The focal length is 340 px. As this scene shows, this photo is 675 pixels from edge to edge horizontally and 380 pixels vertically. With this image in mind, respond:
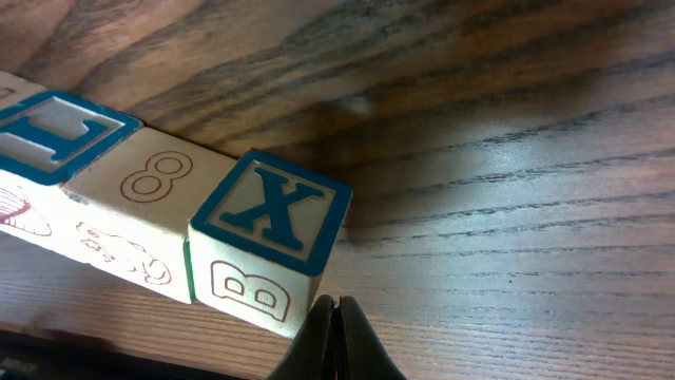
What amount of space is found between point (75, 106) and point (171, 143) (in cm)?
2.9

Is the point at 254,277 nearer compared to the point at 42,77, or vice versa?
the point at 254,277

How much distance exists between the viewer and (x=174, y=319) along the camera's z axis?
0.183 meters

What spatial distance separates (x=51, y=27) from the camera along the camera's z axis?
84mm

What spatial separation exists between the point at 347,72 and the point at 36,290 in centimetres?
25.9

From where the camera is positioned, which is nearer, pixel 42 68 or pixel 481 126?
pixel 481 126

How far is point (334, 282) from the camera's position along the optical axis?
119 mm

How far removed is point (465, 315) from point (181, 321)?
0.147 metres

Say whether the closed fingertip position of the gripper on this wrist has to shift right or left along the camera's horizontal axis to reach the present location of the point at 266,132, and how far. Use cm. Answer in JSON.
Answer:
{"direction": "left", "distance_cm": 1.7}

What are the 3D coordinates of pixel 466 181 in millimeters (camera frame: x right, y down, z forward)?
(31, -2, 79)

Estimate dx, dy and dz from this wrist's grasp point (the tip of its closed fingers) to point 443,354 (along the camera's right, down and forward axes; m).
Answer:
(0.042, 0.028, 0.035)

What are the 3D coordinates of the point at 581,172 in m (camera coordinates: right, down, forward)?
(0.051, -0.003, 0.070)

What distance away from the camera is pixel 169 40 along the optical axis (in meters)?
0.077

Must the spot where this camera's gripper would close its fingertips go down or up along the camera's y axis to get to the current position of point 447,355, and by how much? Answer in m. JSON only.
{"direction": "down", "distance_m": 0.028}

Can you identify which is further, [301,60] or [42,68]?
[42,68]

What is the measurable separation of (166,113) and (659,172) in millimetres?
113

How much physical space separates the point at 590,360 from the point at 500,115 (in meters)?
0.093

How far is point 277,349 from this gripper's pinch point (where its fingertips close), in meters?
0.093

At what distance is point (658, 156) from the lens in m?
0.064

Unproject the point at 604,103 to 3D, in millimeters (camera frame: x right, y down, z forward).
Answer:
(49, -15, 61)

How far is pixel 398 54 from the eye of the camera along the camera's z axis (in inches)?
2.59

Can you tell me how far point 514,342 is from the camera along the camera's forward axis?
0.113 m

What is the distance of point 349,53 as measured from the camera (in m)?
0.068

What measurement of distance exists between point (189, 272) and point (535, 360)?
0.380 feet

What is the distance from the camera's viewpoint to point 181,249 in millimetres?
79
